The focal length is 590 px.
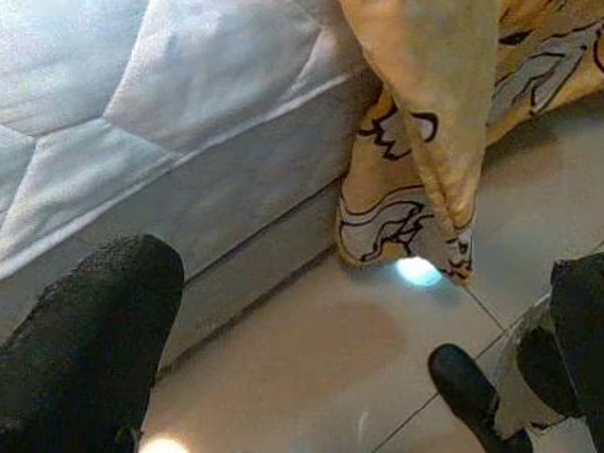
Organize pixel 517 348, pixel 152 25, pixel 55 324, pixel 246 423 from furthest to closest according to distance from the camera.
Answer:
pixel 246 423 → pixel 517 348 → pixel 152 25 → pixel 55 324

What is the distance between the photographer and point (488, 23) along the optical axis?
39.2 centimetres

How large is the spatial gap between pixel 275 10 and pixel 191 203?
147 millimetres

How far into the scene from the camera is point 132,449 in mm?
79

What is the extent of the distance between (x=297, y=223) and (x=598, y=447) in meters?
0.54

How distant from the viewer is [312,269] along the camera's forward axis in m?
0.84

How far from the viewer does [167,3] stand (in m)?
0.32

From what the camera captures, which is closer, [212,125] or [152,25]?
[152,25]

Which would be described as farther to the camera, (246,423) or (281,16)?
(246,423)

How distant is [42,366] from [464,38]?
36.8 centimetres

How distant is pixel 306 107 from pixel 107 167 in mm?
154

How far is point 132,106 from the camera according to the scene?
1.050ft

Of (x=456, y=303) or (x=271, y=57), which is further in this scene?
(x=456, y=303)

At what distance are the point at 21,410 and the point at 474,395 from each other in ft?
2.59

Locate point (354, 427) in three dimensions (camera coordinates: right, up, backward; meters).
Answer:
(0.069, -0.265, -0.776)

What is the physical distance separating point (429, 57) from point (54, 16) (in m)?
0.22

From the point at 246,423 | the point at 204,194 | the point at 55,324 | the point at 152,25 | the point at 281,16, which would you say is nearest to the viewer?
the point at 55,324

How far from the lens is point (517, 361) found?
49.7 cm

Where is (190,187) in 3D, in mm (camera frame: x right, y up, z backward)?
(-75, 26, -402)

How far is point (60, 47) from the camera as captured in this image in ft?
0.96

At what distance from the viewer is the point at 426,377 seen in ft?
2.67

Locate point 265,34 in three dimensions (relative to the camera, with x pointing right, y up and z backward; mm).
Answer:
(-21, 115, -353)

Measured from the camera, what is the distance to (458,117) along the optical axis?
42.4cm
